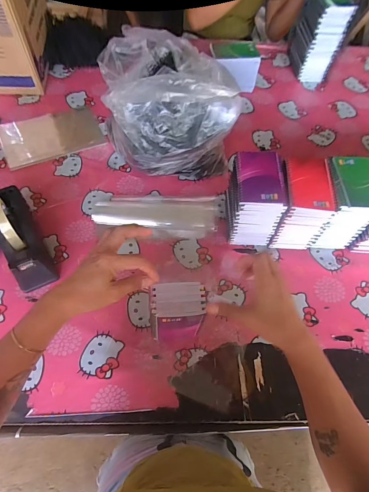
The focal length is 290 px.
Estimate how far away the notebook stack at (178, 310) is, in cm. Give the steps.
Opposite edges: (149, 310), (206, 310)
True size ≈ 10.3 cm
Apparent size = 206 - 149 = 57 px
Distance from the camera = focal length · true size / apparent size = 290 · 10.3 / 57 = 52.4 cm
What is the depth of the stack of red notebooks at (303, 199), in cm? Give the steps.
Opposite edges: (315, 159), (298, 249)
True size ≈ 19.7 cm
Apparent size = √((315 - 298)² + (249 - 159)²) = 92 px
Distance from the camera = focal length · true size / apparent size = 290 · 19.7 / 92 = 62.1 cm
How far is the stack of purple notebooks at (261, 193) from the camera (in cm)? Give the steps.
Opposite edges: (257, 151), (257, 247)
True size ≈ 20.5 cm
Apparent size = 247 - 151 = 96 px
Distance from the camera = focal length · true size / apparent size = 290 · 20.5 / 96 = 61.9 cm
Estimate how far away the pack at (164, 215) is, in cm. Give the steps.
Opposite edges: (90, 215), (221, 215)
True size ≈ 32.2 cm
Apparent size = 221 - 90 = 131 px
Distance from the camera = focal length · true size / apparent size = 290 · 32.2 / 131 = 71.3 cm
